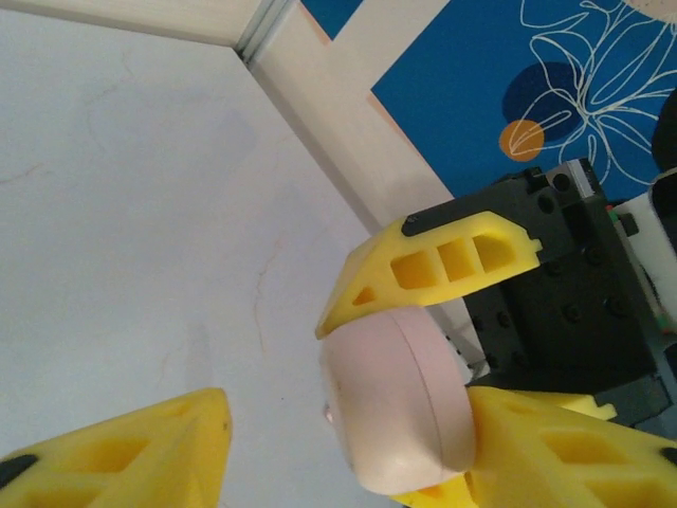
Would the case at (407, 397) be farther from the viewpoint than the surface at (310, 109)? no
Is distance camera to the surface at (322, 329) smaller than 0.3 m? yes
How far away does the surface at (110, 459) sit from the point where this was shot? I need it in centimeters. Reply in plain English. The distance between the lens and the surface at (110, 459) is 6.9 cm.
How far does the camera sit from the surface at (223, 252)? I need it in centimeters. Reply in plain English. The surface at (223, 252) has a depth from the camera of 47.7 cm.
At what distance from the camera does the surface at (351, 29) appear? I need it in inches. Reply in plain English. The distance from the camera to the surface at (351, 29) is 27.5 in.
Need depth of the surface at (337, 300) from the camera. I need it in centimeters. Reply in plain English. Measured from the camera, the surface at (337, 300) is 11.4 cm away.
